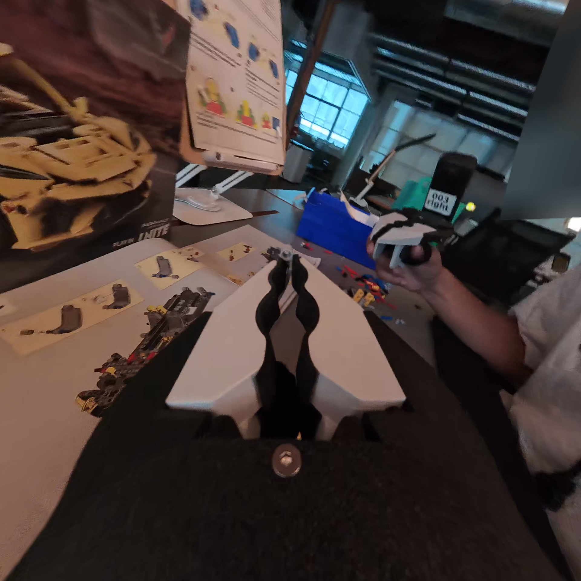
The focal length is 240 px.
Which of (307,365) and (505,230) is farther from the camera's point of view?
(505,230)

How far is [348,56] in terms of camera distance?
4.464 m

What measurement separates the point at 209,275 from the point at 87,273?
0.411 feet

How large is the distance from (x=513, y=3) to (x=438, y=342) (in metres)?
3.809

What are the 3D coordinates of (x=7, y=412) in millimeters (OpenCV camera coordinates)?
(-181, 78, 156)

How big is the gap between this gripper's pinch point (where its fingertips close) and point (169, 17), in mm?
292

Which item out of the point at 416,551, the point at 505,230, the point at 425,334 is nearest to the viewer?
the point at 416,551

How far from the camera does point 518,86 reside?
12.814 ft

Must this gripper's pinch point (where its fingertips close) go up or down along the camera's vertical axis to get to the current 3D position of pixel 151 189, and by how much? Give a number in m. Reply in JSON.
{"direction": "up", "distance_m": 0.115}

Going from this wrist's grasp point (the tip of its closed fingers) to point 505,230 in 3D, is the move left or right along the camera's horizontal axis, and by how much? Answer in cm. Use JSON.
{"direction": "right", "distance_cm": 110.5}

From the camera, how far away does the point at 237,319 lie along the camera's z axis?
9.2cm

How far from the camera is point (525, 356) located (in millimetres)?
408

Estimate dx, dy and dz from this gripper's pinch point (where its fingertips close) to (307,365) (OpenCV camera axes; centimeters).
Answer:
(0.5, 3.8, -7.5)

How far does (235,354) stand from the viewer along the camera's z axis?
0.078 metres

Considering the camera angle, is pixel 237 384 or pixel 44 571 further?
pixel 237 384

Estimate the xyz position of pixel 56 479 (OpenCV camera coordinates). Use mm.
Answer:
(-136, 110, 141)

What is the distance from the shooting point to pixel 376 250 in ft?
1.105

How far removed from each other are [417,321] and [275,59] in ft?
2.053

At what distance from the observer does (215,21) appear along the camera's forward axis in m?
0.371

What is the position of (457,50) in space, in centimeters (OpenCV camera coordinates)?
(274.3, -392.2, 399.2)

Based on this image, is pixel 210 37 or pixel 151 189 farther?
pixel 210 37

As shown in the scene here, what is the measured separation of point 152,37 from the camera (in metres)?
0.232

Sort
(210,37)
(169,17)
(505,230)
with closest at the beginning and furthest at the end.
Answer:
(169,17)
(210,37)
(505,230)

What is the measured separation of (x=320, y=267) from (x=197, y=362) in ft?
1.599

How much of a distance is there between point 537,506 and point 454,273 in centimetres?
133.1

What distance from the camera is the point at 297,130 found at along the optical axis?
4304 mm

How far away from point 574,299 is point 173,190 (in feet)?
1.995
